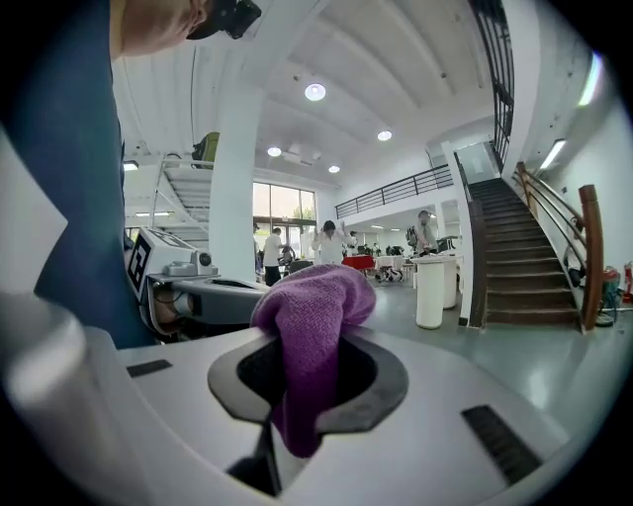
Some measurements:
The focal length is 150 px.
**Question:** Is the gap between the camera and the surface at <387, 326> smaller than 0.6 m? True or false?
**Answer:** false

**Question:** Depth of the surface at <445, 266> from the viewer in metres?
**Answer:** 1.60 m

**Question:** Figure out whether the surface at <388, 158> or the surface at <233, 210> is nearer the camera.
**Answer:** the surface at <233, 210>

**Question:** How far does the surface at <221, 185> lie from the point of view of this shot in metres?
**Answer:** 0.75 m

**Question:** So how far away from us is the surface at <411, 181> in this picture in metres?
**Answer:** 4.86 m

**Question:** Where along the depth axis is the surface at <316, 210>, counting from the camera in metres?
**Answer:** 7.89 m

